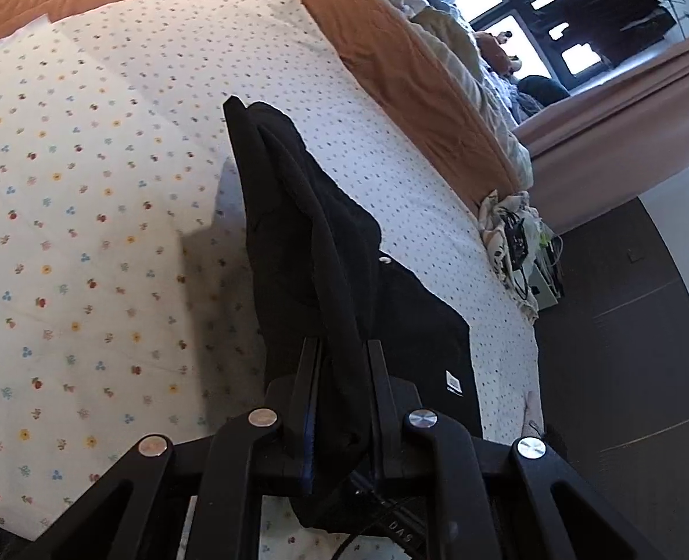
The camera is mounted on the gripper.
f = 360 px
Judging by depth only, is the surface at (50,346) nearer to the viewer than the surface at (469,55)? yes
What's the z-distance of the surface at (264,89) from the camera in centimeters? I'd estimate 44.9 cm.
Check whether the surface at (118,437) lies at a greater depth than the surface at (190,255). no
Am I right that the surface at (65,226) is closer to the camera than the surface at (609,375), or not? yes
